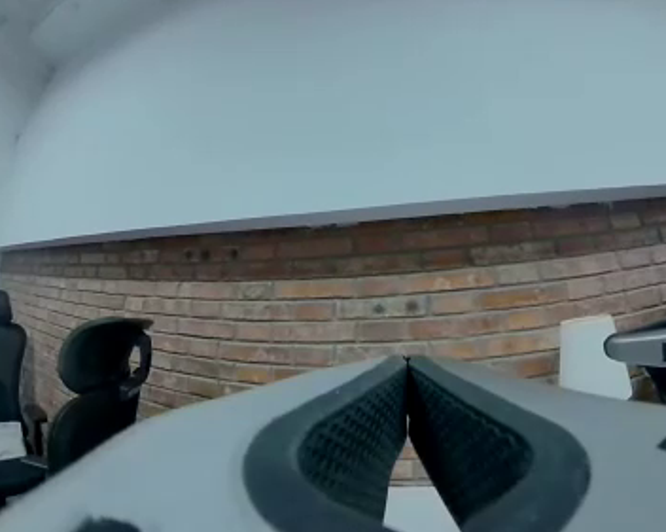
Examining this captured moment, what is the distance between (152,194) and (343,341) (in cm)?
74.7

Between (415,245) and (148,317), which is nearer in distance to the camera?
(415,245)

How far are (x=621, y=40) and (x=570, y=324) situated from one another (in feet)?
3.290

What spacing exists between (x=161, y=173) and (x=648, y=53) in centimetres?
171.5

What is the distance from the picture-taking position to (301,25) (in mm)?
848

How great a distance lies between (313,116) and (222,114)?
332mm

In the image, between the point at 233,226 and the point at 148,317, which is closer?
the point at 233,226

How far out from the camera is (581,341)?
1.433 ft

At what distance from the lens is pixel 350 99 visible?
2.327ft

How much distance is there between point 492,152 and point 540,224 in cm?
25.0

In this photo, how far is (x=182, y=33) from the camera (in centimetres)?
109.5

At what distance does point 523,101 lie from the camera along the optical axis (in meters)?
0.553

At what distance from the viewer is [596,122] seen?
477 mm

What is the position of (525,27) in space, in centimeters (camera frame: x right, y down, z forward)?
(58.0, -76.5, 57.8)

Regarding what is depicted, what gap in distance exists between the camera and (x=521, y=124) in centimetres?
54.8

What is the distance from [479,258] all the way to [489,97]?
0.437m

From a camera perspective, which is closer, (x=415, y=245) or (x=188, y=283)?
(x=415, y=245)

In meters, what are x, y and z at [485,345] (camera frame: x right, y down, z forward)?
(0.362, 0.207, 0.631)

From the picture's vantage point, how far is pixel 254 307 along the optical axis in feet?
2.734

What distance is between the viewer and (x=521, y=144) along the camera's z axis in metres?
0.542

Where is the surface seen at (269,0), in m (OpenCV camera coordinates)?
(-0.348, -1.124, 0.955)
